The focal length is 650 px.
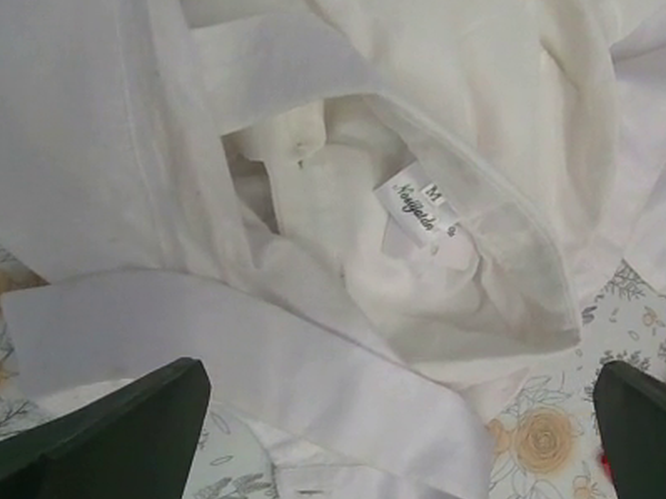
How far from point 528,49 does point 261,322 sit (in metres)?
0.158

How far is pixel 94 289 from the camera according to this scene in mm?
267

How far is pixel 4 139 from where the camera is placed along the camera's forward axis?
266 mm

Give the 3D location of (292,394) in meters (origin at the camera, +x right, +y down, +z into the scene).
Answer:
(-0.016, 0.060, 0.266)

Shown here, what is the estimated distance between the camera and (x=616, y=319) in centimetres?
37.3

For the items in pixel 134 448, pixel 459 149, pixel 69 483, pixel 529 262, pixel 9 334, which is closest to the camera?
pixel 69 483

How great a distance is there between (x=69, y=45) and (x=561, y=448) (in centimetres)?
31.7

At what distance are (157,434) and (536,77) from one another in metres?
0.218

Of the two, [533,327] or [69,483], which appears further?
[533,327]

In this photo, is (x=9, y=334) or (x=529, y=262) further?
(x=9, y=334)

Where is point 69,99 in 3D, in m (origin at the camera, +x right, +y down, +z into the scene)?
(-0.099, -0.056, 0.262)

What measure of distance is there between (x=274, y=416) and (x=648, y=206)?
0.261 meters

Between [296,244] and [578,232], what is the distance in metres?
0.138

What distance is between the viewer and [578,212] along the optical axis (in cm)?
30.1

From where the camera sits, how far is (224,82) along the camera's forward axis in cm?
25.3

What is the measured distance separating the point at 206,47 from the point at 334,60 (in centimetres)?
5.2

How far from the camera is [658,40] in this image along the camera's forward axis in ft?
1.167

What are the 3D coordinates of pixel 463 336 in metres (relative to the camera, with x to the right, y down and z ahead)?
(0.060, 0.040, 0.294)

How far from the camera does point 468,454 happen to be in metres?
0.289

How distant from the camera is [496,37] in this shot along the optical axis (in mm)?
265

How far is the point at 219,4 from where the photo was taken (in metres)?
0.276

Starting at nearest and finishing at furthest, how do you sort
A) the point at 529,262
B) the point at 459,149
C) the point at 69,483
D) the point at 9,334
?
the point at 69,483, the point at 459,149, the point at 529,262, the point at 9,334

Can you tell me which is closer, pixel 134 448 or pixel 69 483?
pixel 69 483
